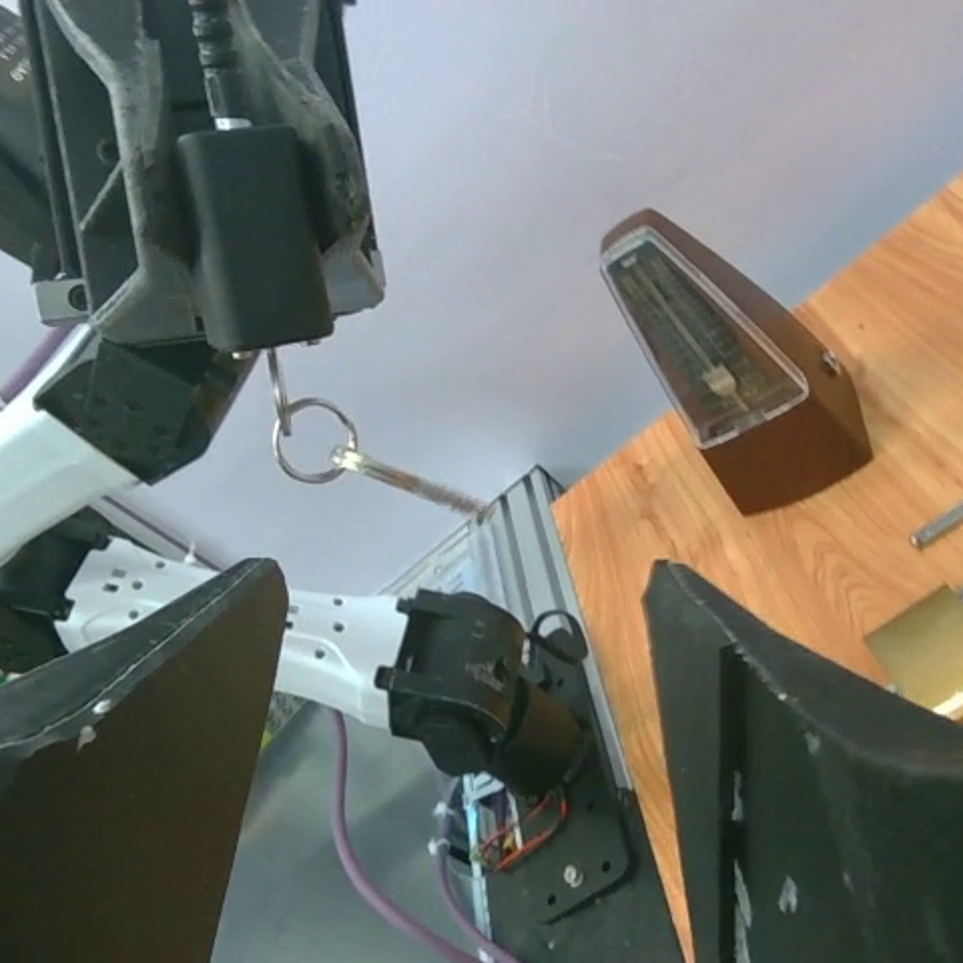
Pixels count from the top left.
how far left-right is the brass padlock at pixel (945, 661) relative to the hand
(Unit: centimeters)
I'd say 22 cm to the right.
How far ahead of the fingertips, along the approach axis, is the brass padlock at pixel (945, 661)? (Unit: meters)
I'd say 0.11 m.
